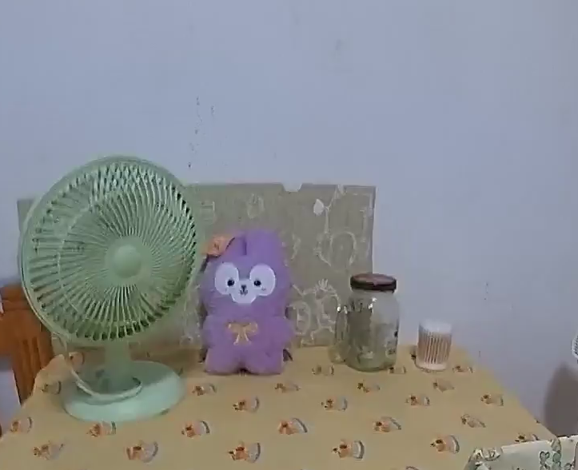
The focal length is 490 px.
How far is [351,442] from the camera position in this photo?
0.525m

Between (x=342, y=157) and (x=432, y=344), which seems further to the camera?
(x=342, y=157)

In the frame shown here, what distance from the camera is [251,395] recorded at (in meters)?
0.647

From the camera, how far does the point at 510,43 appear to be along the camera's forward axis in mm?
824

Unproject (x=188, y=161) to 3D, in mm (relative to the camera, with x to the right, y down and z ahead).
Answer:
(-157, -122, 779)

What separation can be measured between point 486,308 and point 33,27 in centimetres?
94.5

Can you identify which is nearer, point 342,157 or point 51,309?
point 51,309

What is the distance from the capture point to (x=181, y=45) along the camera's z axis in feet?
2.466

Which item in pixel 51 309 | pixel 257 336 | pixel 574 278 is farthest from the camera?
pixel 574 278

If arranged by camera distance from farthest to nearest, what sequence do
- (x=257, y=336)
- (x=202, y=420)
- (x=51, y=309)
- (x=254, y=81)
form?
1. (x=254, y=81)
2. (x=257, y=336)
3. (x=202, y=420)
4. (x=51, y=309)

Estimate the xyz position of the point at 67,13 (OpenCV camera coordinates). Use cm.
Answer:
(-34.5, -39.7, 71.2)

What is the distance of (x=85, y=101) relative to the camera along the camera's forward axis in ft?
2.425

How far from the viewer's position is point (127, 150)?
761 millimetres

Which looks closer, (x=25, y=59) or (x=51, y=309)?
(x=51, y=309)

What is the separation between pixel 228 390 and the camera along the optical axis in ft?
2.162

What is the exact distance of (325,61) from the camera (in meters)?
0.789

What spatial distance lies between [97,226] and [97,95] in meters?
0.348

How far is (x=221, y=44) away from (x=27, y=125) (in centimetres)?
33.7

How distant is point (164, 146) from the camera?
2.525 ft

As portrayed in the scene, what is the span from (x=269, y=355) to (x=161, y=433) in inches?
8.89

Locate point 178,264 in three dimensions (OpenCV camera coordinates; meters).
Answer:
(-0.127, 0.032, 0.562)

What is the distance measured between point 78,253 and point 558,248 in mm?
854

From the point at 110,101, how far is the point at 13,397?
1.810 ft
